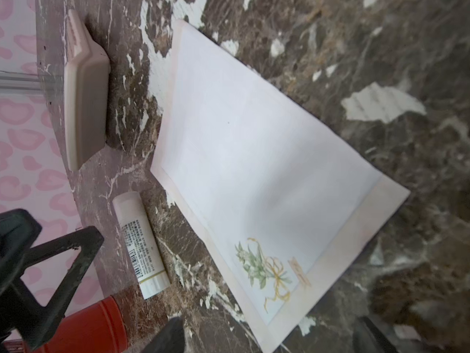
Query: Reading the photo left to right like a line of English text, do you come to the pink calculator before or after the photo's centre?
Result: Before.
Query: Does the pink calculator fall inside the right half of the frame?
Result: No.
